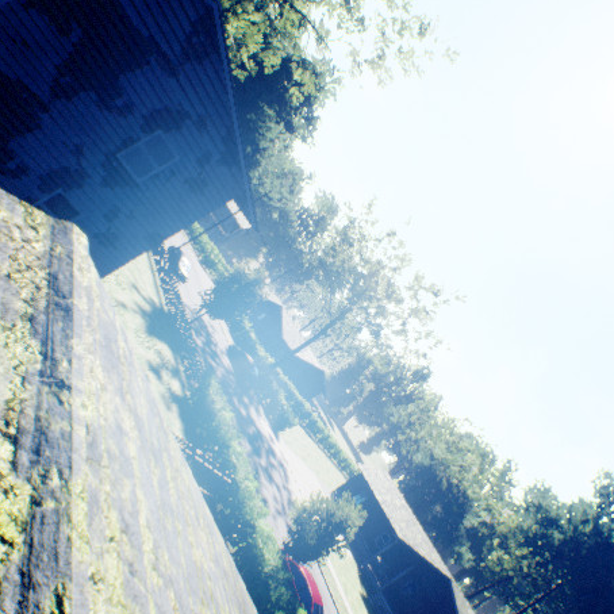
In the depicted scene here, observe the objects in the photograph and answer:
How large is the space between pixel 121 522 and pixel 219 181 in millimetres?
14991

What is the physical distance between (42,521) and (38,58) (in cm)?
1433

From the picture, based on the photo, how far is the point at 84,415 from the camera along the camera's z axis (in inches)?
56.8

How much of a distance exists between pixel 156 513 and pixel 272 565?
16764 millimetres

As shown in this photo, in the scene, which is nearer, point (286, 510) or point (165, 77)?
point (165, 77)

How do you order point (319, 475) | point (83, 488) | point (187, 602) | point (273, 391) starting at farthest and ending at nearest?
point (319, 475), point (273, 391), point (187, 602), point (83, 488)

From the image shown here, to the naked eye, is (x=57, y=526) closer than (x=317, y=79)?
Yes

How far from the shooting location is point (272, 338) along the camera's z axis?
69189 mm

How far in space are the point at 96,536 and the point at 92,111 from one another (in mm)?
14432

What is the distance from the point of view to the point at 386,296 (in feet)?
146

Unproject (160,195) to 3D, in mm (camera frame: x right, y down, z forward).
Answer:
(-4834, -3665, 14928)

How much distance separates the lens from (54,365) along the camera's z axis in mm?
1537

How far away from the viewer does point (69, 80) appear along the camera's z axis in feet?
40.8

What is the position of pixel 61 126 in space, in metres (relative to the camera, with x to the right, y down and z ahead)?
(-6.88, -5.05, 12.93)

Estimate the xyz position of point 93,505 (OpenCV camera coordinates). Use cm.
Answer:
(-59, 56, 122)

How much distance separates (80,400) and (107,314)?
1.16 metres

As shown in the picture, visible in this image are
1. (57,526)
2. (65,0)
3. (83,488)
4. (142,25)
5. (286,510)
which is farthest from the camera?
(286,510)

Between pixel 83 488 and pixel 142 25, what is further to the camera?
pixel 142 25

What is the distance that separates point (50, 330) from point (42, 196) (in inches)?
562

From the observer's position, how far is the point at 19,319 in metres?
1.62

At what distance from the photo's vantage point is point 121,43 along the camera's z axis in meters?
12.4

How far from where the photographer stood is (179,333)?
29.3 m

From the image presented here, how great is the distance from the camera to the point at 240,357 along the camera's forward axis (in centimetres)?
4215
